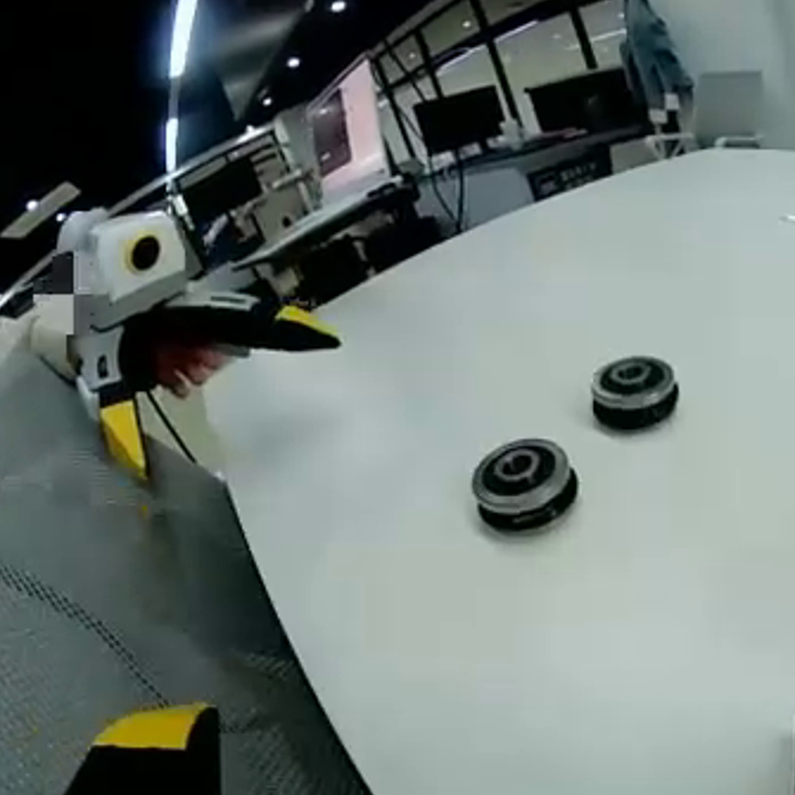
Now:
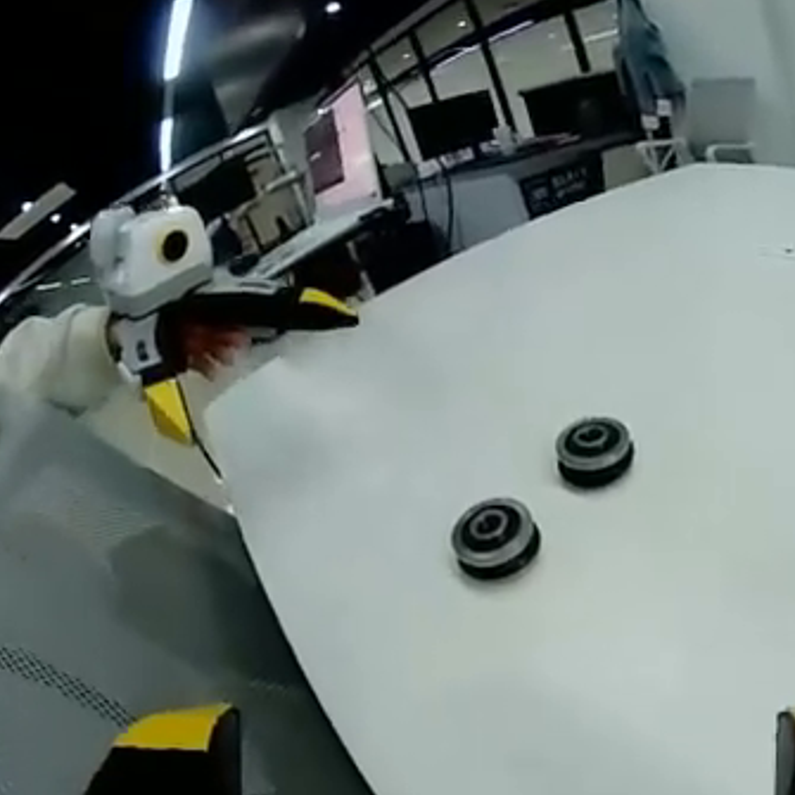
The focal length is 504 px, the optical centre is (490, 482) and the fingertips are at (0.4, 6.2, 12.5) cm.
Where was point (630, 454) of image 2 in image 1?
[674, 394]
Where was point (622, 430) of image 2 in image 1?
[666, 369]
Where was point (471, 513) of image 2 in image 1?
[496, 454]
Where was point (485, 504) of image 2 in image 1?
[512, 445]
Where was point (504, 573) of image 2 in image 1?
[532, 523]
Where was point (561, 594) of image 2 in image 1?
[601, 544]
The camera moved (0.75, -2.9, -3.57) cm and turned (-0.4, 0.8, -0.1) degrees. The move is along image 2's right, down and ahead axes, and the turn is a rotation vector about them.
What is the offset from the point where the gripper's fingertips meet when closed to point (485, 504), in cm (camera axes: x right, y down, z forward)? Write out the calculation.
In image 1: (512, 445)
Lens distortion: small
Corrected for the turn = (512, 445) rotated by (0.4, -0.8, 0.1) degrees = (505, 442)
Disparity in y = 442 - 504 = -62 px
Pixels from centre = 442 - 482 = -40 px
Depth = (focal length * move down - pixels from centre * move ahead) / disparity = (504 * (-2.9) - (-40) * (-3.57)) / (-62) = (-1461.6 - 142.8) / (-62) = -1604.4 / (-62) = 25.9 cm
Right of the camera = (x - centre x) * depth / focal length = (485 - 490) * 25.9 / 504 = -0.3 cm
Down from the camera = (y - centre y) * depth / focal length = (504 - 482) * 25.9 / 504 = 1.1 cm
Offset = (right, down, depth) - fingertips = (-0.3, 1.1, 25.9) - (0.4, 6.2, 12.5) = (-0.7, -5.1, 13.4) cm
Between the fingers? no
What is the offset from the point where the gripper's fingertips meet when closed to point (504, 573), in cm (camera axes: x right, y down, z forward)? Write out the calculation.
In image 1: (532, 523)
Lens distortion: small
Corrected for the turn = (532, 523) rotated by (0.4, -0.8, 0.1) degrees = (525, 519)
Disparity in y = 519 - 573 = -54 px
Pixels from centre = 519 - 482 = 37 px
Depth = (focal length * move down - pixels from centre * move ahead) / disparity = (504 * (-2.9) - 37 * (-3.57)) / (-54) = (-1461.6 - (-132.09)) / (-54) = -1329.51 / (-54) = 24.6 cm
Right of the camera = (x - centre x) * depth / focal length = (504 - 490) * 24.6 / 504 = 0.7 cm
Down from the camera = (y - centre y) * depth / focal length = (573 - 482) * 24.6 / 504 = 4.4 cm
Offset = (right, down, depth) - fingertips = (0.7, 4.4, 24.6) - (0.4, 6.2, 12.5) = (0.3, -1.8, 12.1) cm
Between the fingers? no
